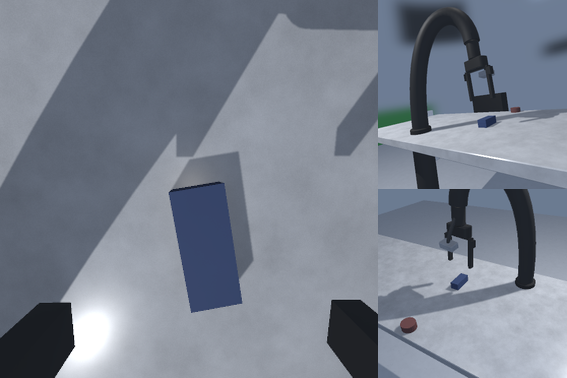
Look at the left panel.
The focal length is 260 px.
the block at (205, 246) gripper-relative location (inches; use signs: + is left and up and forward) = [-0.2, +0.3, +3.0]
